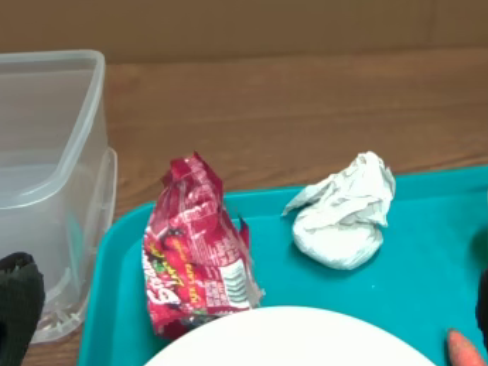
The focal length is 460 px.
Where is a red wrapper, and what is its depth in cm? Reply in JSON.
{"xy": [201, 287], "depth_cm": 26.4}
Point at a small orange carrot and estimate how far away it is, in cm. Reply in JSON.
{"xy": [456, 344], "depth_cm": 24.4}
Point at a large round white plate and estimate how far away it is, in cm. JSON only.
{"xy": [275, 337], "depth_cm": 24.3}
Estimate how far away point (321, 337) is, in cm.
24.3
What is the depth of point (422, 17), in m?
0.629
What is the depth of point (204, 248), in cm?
29.1
